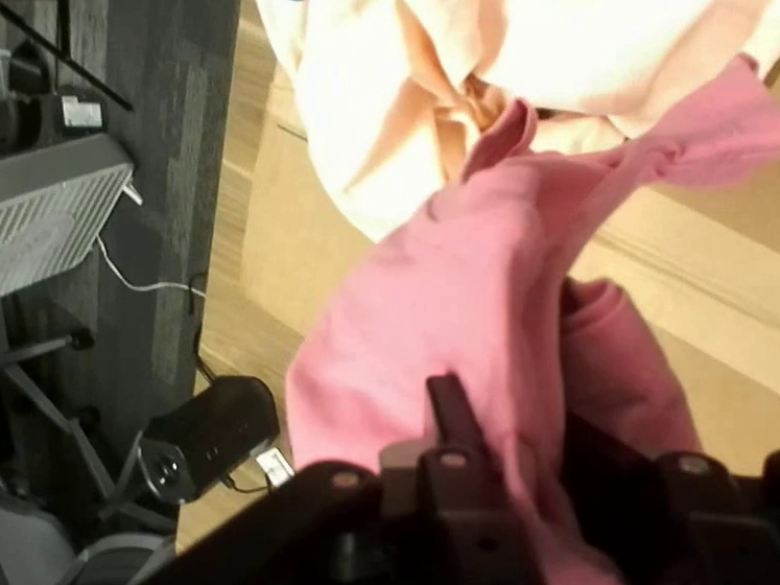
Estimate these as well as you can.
What's the black speaker's width?
A: 10.5 centimetres
B: 71.2 centimetres
C: 19.9 centimetres
D: 37.6 centimetres
A
What length does the black speaker have?
A: 29.4 centimetres
B: 19.7 centimetres
C: 44.1 centimetres
D: 13.1 centimetres
B
What's the z-distance of the black speaker from the camera?
A: 33.2 centimetres
B: 96.8 centimetres
C: 19.4 centimetres
D: 56.6 centimetres
B
